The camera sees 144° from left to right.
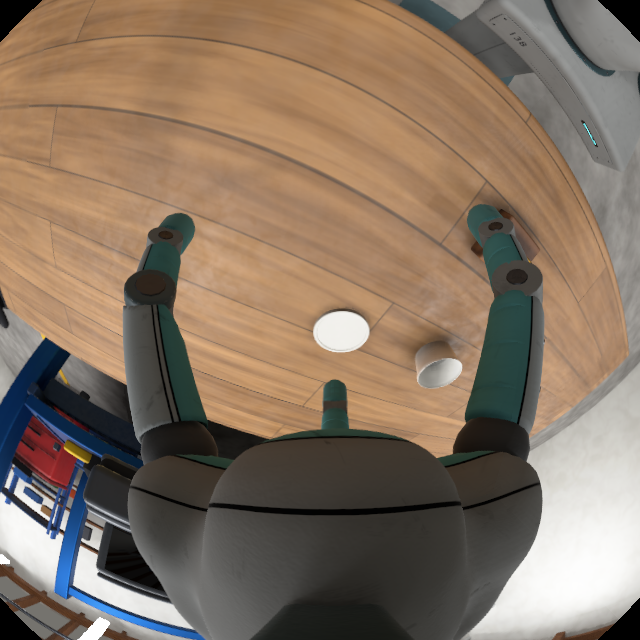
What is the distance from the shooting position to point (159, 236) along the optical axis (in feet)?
0.344

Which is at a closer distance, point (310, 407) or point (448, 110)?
point (448, 110)

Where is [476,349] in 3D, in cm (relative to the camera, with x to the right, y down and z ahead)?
(35.7, 6.7, 50.5)

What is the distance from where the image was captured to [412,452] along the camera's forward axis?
0.031 m

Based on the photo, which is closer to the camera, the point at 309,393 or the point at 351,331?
the point at 351,331

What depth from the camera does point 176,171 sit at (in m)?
0.290

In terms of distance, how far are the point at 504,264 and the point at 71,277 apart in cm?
75.3

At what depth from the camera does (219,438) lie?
284.8cm

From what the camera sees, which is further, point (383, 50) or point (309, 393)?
point (309, 393)

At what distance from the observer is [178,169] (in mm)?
289

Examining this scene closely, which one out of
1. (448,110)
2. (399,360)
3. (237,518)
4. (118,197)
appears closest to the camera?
(237,518)

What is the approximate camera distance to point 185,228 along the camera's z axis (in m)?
0.122

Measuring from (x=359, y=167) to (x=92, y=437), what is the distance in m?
2.342

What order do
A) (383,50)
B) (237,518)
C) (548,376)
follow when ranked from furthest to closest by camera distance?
(548,376) > (383,50) > (237,518)

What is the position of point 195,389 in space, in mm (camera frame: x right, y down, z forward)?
(-39, 22, 71)

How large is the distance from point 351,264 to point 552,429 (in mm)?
5548

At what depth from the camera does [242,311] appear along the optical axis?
17.99 inches

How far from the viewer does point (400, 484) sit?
2.5cm

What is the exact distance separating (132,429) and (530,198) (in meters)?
2.642

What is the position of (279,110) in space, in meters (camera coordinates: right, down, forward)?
(-0.051, -0.266, 0.245)

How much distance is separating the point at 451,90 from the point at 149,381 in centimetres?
41.4

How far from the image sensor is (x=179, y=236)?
113 millimetres

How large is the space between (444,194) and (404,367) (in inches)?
14.70
